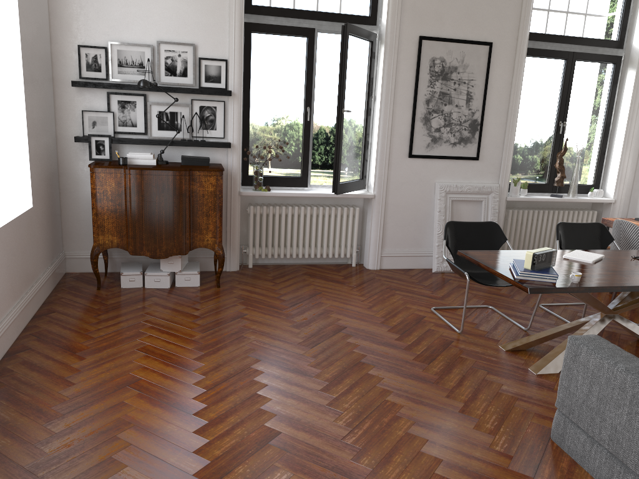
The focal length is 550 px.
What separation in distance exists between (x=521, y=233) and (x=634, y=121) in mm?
1939

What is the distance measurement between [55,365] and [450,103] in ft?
15.9

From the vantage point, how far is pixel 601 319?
4327 mm

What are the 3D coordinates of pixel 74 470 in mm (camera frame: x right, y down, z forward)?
(-1207, 1080, 2727)

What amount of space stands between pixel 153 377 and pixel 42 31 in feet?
11.3

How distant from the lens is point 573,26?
22.1ft

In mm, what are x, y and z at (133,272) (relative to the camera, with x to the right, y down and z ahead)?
(-1831, 210, 5455)

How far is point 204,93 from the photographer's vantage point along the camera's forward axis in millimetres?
5561

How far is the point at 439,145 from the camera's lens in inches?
253

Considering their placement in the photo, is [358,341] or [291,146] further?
[291,146]

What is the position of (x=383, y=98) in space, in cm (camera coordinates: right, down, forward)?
(71, -170, 614)

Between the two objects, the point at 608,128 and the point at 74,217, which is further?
the point at 608,128

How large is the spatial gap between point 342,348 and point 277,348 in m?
0.51

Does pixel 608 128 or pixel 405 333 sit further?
pixel 608 128

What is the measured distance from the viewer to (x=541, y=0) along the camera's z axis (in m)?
6.57

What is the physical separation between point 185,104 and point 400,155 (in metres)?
2.44

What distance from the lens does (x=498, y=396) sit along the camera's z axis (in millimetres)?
3691

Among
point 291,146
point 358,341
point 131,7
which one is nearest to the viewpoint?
point 358,341

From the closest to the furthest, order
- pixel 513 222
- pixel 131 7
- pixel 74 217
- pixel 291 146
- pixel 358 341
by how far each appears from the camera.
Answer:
1. pixel 358 341
2. pixel 131 7
3. pixel 74 217
4. pixel 291 146
5. pixel 513 222

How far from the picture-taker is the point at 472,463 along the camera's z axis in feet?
9.71

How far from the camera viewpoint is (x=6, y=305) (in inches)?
158

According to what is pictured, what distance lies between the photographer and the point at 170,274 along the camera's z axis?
5582 millimetres

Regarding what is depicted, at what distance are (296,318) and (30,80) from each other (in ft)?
9.90
